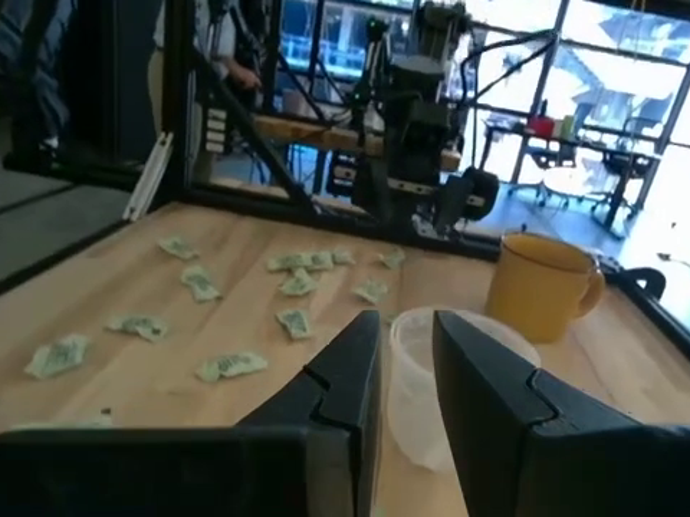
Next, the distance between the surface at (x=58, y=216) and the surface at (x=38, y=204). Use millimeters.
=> Close to 221 millimeters.
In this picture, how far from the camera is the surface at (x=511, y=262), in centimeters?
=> About 50.1 centimeters from the camera.
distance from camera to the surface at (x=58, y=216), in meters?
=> It's roughly 2.658 meters from the lens.
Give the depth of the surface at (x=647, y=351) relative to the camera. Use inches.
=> It's roughly 20.9 inches from the lens.
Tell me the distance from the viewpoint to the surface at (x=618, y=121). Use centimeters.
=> I'd estimate 402.4 centimeters.
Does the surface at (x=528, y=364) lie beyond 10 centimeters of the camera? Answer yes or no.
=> No
